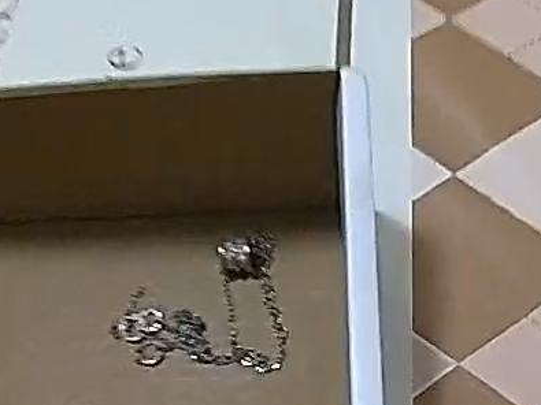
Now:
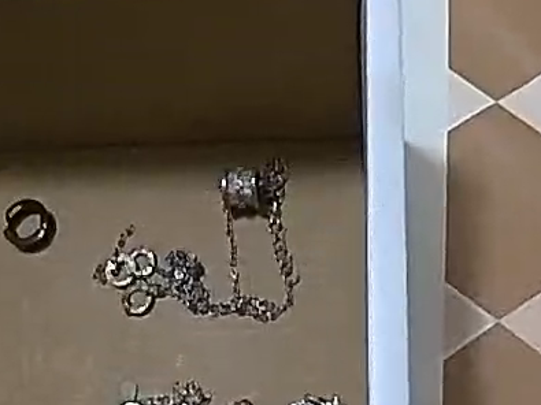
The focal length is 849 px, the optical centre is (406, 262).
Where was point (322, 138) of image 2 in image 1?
[303, 208]
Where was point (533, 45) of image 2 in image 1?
[485, 121]
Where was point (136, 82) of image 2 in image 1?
[145, 166]
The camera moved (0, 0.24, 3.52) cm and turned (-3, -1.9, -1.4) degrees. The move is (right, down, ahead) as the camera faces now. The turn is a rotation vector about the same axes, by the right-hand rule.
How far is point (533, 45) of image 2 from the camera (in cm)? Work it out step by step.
Same point in image 1: (485, 121)
Lens distortion: too large to triangulate
Estimated depth: about 22.6 cm
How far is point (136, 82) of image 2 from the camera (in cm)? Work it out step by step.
Same point in image 1: (145, 166)
Lens distortion: too large to triangulate
Estimated depth: about 18.5 cm
